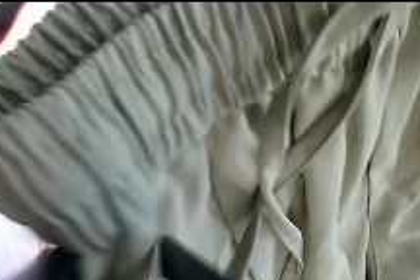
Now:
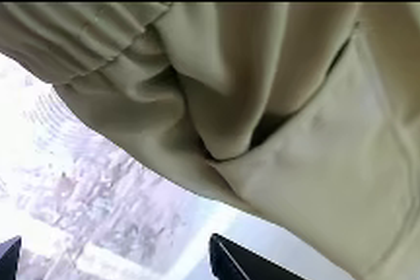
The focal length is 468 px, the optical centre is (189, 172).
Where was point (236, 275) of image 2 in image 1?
on the gripper
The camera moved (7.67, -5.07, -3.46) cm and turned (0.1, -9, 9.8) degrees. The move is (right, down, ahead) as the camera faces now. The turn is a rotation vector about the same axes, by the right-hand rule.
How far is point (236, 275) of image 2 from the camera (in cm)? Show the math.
In image 1: it moves with the camera, so can't triangulate
Estimated depth ≈ 13.9 cm
